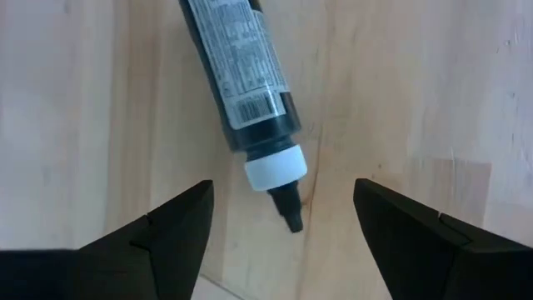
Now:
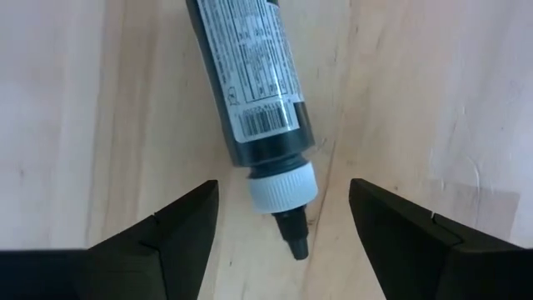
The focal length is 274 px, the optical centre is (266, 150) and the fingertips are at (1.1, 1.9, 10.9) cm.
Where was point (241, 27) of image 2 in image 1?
[230, 32]
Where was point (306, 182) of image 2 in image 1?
[296, 160]
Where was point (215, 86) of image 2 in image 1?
[212, 83]
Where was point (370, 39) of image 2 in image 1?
[346, 35]
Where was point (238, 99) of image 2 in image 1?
[232, 92]
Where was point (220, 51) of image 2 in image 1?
[214, 53]
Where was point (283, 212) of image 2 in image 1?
[277, 188]
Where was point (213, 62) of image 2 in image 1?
[209, 63]
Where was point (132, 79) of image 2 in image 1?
[139, 84]
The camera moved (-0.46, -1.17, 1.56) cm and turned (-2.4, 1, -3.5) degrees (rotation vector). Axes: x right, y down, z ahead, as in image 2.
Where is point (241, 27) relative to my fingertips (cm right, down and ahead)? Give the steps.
Same point in image 1: (230, 32)
Lens distortion: small, but the shift is too small to rely on once the turn is undone
Depth: about 9.2 cm
Right of the camera = (x - centre x) * depth / focal length = (241 - 266) * 9.2 / 274 = -0.8 cm
Down from the camera = (y - centre y) * depth / focal length = (27 - 150) * 9.2 / 274 = -4.1 cm
From the fingertips = (right, down, depth) - fingertips = (-0.8, -4.1, 9.2) - (1.1, 1.9, 10.9) = (-1.9, -6.0, -1.7) cm
Would closing now pinch that exact spot? no
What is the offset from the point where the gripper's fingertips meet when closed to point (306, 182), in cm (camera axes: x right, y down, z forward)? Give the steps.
Same point in image 1: (296, 160)
Lens distortion: small
With the camera's turn undone = (296, 160) rotated by (2.4, -1, 3.5) degrees = (291, 150)
Parallax in y = 150 - 182 = -32 px
Pixels from centre = 150 - 150 = 0 px
Depth = (focal length * move down - pixels from centre * move ahead) / parallax = (274 * (-1.17) - 0 * 1.56) / (-32) = (-320.58 - 0) / (-32) = -320.58 / (-32) = 10.0 cm
Right of the camera = (x - centre x) * depth / focal length = (306 - 266) * 10.0 / 274 = 1.5 cm
Down from the camera = (y - centre y) * depth / focal length = (182 - 150) * 10.0 / 274 = 1.2 cm
From the fingertips = (right, down, depth) - fingertips = (1.5, 1.2, 10.0) - (1.1, 1.9, 10.9) = (0.4, -0.7, -0.9) cm
Would closing now pinch that exact spot? yes
